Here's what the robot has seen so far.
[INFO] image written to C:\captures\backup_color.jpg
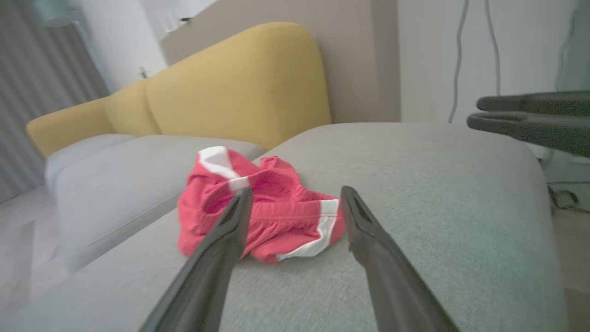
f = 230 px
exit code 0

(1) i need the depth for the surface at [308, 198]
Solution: 23.5 centimeters
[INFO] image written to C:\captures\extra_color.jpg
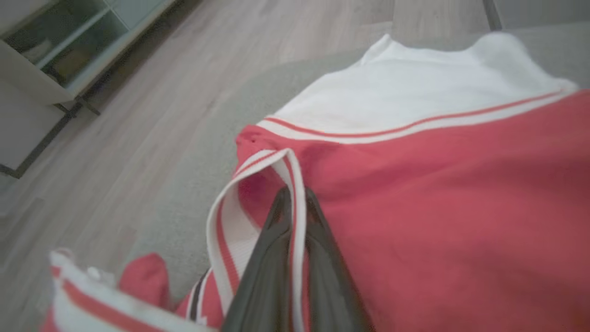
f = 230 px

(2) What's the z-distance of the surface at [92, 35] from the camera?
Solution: 134.1 centimeters
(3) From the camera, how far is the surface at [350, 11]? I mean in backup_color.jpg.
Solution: 71.2 centimeters
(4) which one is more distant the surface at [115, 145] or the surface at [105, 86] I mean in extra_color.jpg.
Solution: the surface at [105, 86]
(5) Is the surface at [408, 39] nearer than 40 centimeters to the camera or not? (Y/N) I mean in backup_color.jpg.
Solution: N
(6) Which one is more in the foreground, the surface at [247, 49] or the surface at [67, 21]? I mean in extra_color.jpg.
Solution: the surface at [247, 49]
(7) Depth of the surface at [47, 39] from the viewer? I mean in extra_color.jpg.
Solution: 109.5 centimeters
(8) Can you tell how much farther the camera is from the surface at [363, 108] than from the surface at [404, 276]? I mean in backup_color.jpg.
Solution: 78.3 centimeters
